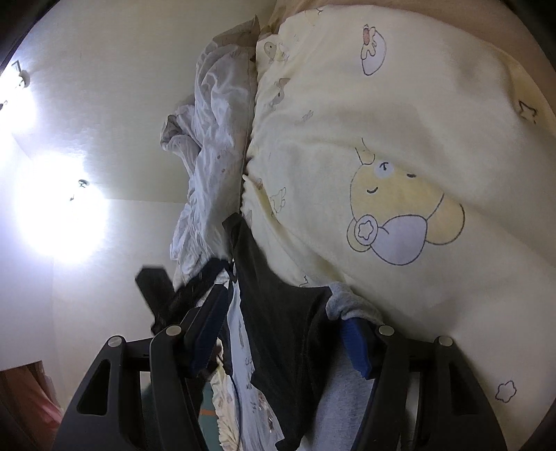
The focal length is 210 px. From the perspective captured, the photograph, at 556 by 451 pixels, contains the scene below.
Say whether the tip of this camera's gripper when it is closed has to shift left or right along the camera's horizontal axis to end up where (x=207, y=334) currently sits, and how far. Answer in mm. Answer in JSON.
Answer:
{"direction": "left", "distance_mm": 31}

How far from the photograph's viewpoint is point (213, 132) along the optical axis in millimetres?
448

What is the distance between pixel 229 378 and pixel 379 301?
841mm

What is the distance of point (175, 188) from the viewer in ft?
5.25

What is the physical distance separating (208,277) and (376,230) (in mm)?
265

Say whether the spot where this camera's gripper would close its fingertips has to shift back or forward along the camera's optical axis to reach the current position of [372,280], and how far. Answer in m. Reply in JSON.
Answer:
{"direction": "back", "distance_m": 0.034}

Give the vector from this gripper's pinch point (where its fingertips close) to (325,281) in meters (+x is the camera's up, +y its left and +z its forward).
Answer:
(0.003, -0.030, 0.007)

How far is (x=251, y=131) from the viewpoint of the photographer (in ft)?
1.29

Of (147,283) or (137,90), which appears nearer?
(147,283)

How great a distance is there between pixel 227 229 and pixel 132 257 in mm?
1651

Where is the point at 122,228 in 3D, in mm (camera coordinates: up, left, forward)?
(27, 1455, 1616)

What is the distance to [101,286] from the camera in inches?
54.77

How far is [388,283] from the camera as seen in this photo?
0.283ft

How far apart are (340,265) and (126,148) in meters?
1.41

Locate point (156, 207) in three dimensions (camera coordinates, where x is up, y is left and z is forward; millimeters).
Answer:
(221, 1150, 1789)

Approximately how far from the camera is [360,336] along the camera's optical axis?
0.251 ft

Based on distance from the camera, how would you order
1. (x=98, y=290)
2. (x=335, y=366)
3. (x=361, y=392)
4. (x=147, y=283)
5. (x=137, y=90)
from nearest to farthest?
(x=361, y=392) < (x=335, y=366) < (x=147, y=283) < (x=137, y=90) < (x=98, y=290)

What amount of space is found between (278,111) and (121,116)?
3.481 feet

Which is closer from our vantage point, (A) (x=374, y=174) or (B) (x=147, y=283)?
(A) (x=374, y=174)

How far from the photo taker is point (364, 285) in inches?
4.01

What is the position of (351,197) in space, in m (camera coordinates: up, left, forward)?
(0.018, -0.040, 0.111)

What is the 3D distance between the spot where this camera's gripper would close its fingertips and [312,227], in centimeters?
4.8

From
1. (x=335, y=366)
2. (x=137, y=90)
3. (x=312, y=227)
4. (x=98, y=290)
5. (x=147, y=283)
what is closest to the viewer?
(x=335, y=366)

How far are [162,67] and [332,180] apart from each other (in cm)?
90.4

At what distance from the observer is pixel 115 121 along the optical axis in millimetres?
774

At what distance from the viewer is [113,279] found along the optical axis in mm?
1456

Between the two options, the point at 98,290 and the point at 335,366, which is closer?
the point at 335,366
